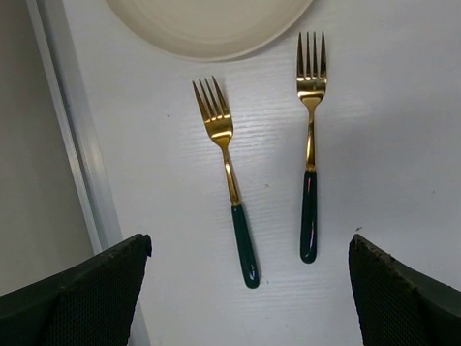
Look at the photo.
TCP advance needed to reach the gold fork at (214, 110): 7.2 in
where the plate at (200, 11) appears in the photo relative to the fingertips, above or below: Above
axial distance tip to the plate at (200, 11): 9.0 in
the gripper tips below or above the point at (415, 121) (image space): Below
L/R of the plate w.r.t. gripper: Left
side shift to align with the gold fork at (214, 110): Left by 1.4 in
